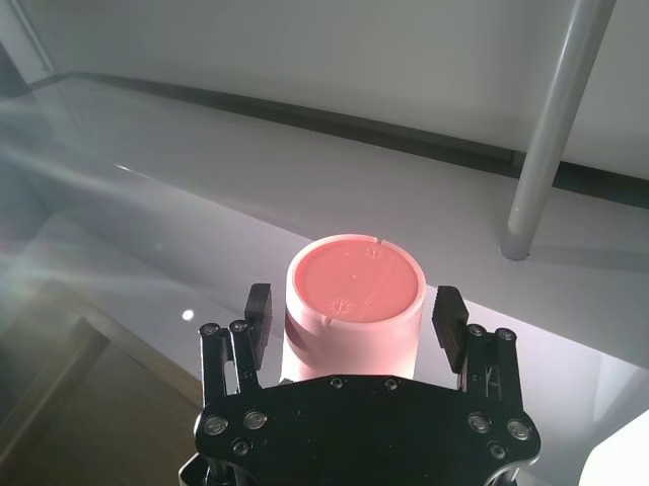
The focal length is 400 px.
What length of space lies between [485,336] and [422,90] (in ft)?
2.759

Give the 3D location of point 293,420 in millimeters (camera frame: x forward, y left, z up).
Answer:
(111, 9, -48)

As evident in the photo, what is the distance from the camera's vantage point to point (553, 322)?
2.004 feet

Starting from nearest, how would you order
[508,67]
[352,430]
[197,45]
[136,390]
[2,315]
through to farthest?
[352,430] → [508,67] → [197,45] → [136,390] → [2,315]

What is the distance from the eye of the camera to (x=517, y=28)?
2.260 ft

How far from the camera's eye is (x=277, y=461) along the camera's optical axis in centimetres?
10.2

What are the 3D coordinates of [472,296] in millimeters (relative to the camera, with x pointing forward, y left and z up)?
(662, -241, -81)

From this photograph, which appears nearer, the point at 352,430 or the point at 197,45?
the point at 352,430

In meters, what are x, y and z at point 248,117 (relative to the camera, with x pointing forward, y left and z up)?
(1.236, 0.241, 0.402)

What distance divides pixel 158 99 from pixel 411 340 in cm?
152.7

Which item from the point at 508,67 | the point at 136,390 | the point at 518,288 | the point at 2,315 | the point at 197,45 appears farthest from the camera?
the point at 2,315

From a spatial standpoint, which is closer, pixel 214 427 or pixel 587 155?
pixel 214 427

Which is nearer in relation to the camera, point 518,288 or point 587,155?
point 518,288

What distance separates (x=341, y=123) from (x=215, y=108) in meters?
0.454

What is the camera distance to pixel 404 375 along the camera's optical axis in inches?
6.25

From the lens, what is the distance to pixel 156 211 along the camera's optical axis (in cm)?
115.9

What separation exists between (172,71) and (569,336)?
54.04 inches

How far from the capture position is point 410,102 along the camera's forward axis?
3.039 feet

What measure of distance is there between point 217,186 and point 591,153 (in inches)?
31.80

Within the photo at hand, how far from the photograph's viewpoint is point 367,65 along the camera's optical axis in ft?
3.019

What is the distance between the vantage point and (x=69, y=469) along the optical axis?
50.17 inches

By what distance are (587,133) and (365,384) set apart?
81.0 cm

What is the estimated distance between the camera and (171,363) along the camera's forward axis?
138.0 centimetres
